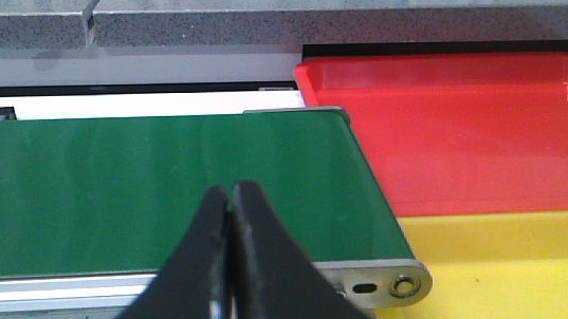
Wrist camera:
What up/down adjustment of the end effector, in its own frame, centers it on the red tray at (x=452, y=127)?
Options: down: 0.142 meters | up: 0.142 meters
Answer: down: 0.142 meters
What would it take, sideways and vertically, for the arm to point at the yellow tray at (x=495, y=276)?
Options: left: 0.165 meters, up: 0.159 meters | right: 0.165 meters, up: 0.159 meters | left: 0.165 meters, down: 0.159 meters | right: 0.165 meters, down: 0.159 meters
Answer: right: 0.165 meters, down: 0.159 meters
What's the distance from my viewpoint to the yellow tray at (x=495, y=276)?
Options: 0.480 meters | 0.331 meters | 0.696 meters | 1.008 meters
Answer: 0.331 meters
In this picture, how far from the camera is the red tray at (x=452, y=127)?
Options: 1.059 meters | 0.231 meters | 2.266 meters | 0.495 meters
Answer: 0.495 meters
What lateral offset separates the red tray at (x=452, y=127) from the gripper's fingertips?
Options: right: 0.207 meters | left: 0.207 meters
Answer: right: 0.207 meters
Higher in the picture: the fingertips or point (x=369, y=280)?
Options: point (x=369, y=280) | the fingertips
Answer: the fingertips
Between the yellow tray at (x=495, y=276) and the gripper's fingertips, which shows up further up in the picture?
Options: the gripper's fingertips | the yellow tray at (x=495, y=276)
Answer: the gripper's fingertips
